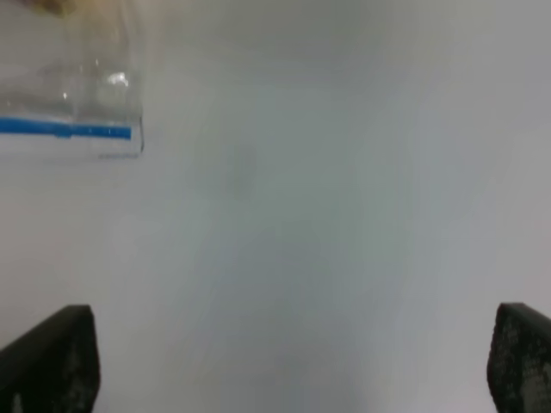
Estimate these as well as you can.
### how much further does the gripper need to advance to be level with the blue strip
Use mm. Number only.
296

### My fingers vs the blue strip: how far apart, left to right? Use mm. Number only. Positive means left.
+193

